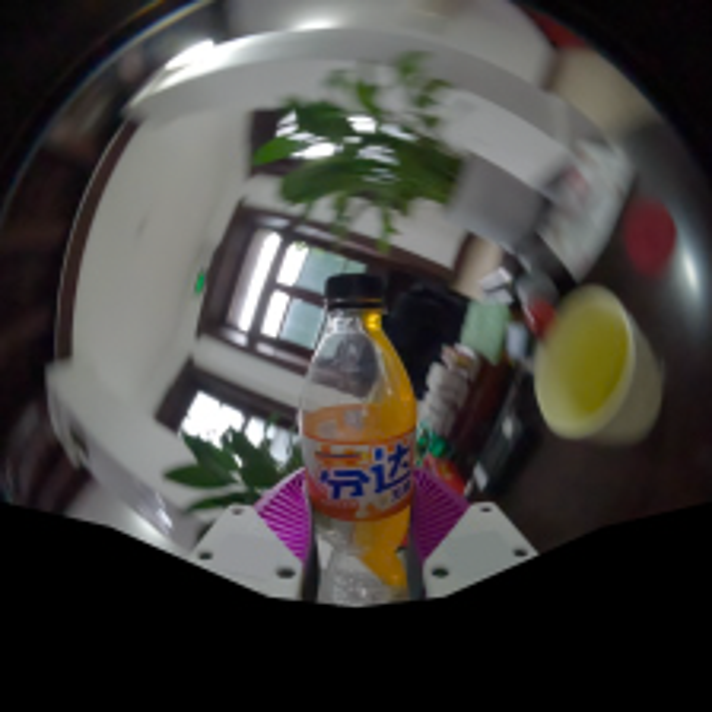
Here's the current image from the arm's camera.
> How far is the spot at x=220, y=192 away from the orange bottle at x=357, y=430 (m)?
approximately 3.903 metres
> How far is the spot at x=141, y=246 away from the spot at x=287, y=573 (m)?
approximately 3.042 metres
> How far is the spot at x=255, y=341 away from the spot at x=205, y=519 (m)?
approximately 2.739 metres
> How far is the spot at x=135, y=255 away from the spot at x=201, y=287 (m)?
approximately 1.238 metres
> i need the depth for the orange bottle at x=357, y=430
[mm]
approximately 98 millimetres
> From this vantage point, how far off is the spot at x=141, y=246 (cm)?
approximately 193.0 centimetres
